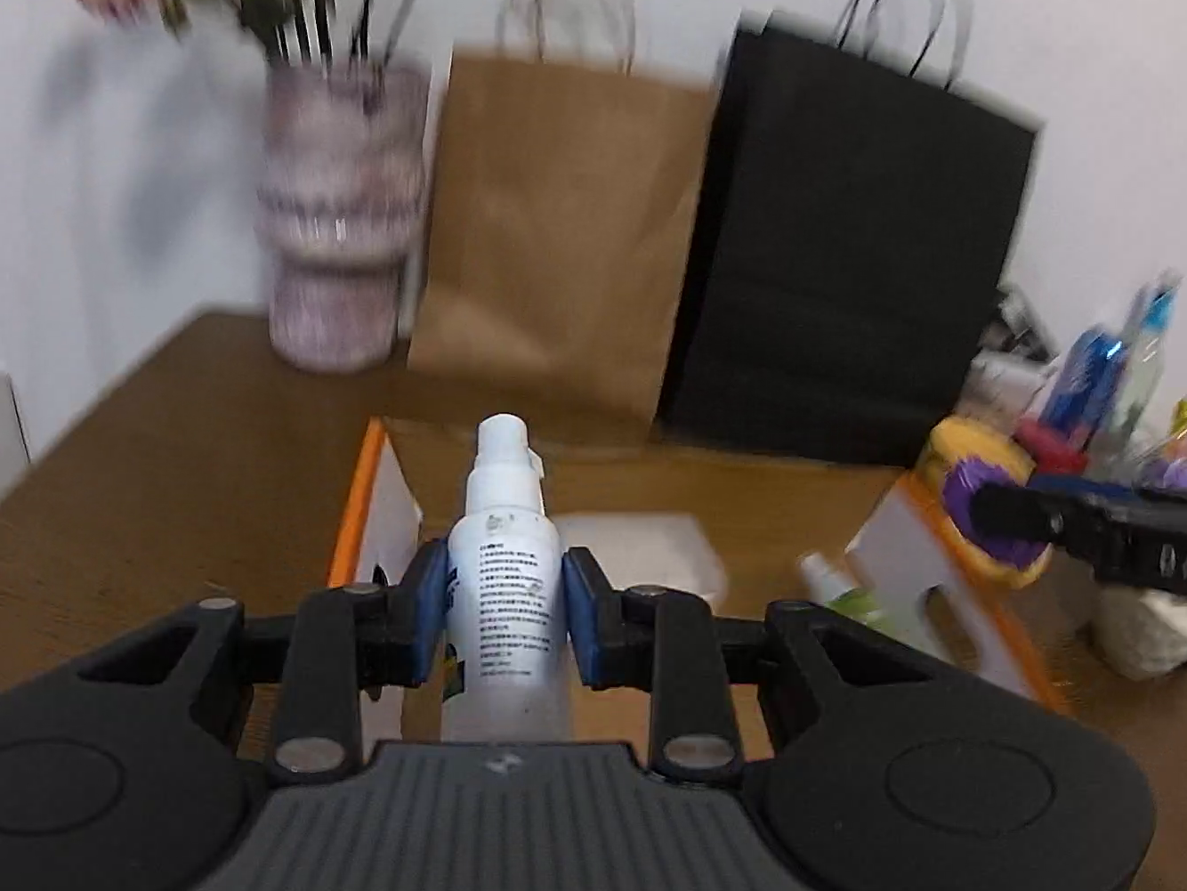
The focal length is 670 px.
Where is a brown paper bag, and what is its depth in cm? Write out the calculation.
Position in the image: (555, 230)
Opposite edges: (432, 214), (687, 259)
Span in the image = sqrt((687 - 432)**2 + (259 - 214)**2) = 259 px
Actual span ~ 20.6 cm
Depth = focal length * actual span / span in the image = 670 * 20.6 / 259 = 53.3 cm
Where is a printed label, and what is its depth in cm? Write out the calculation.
Position in the image: (509, 587)
Opposite edges: (477, 610), (556, 609)
Span in the image = sqrt((556 - 477)**2 + (610 - 609)**2) = 79 px
Actual span ~ 1.6 cm
Depth = focal length * actual span / span in the image = 670 * 1.6 / 79 = 13.6 cm
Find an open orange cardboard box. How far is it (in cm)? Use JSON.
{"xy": [354, 506], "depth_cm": 28.1}
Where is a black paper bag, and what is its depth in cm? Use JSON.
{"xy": [850, 248], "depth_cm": 43.7}
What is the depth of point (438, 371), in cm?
54.8
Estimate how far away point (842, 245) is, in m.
0.437
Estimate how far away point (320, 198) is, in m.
0.441
